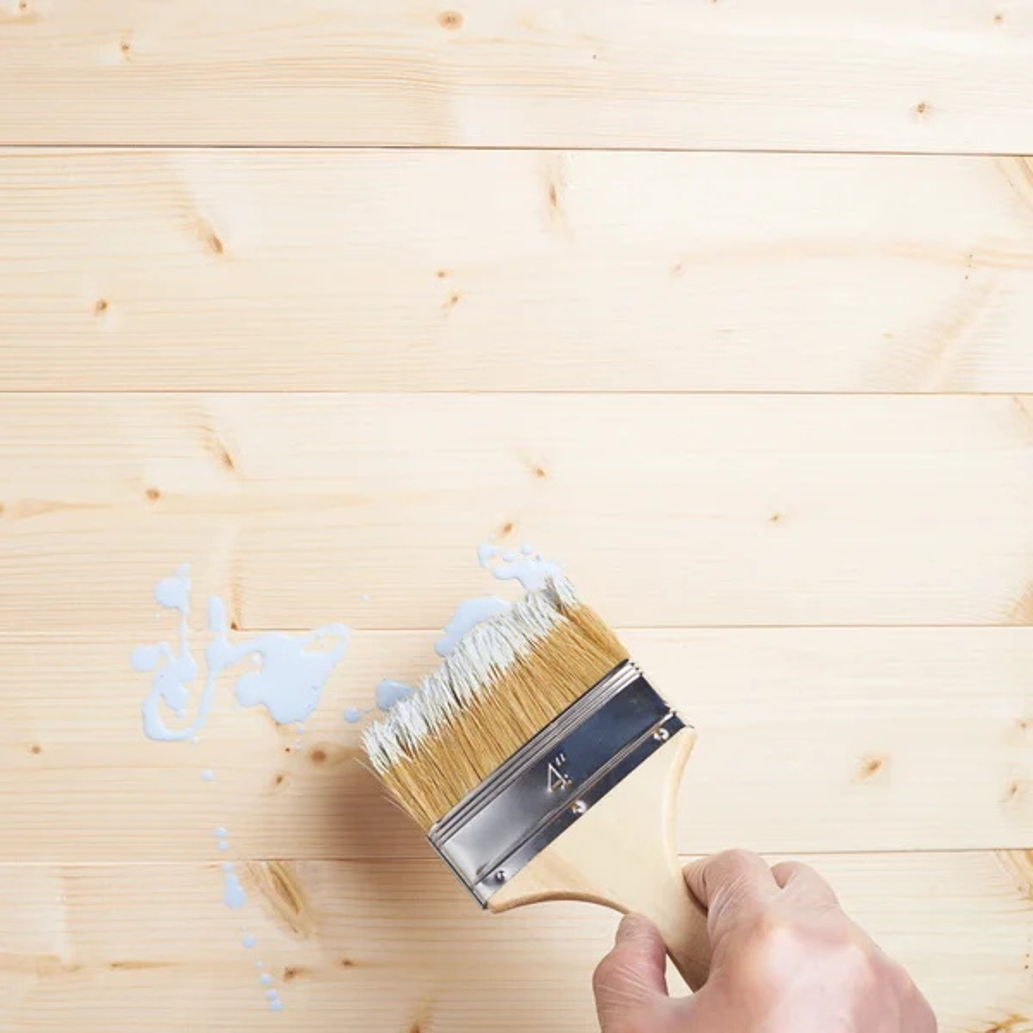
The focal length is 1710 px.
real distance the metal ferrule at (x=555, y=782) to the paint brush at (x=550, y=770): 5 millimetres
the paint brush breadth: 100 millimetres
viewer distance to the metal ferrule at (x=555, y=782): 638 millimetres
